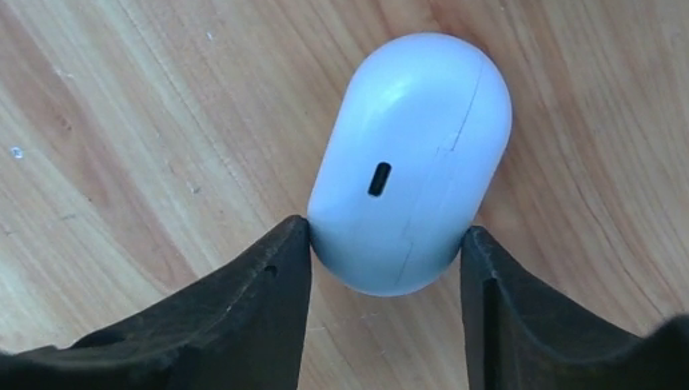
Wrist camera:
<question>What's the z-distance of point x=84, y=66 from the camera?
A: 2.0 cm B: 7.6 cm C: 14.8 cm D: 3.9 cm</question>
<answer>C</answer>
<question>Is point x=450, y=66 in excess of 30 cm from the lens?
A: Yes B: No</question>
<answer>B</answer>
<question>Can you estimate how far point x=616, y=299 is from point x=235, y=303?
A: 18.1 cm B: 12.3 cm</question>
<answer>B</answer>
